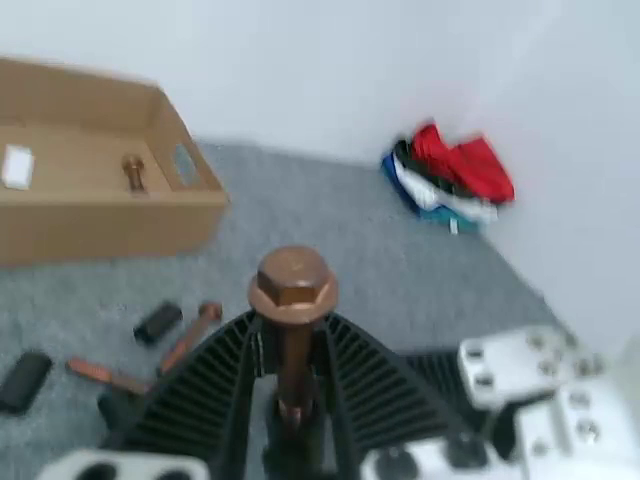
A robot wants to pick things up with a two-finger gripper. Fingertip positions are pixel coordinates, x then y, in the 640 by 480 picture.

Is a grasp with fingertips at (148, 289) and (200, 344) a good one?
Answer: No

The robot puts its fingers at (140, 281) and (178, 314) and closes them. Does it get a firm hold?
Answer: No

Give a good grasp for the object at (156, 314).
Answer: [[137, 310], [178, 345]]

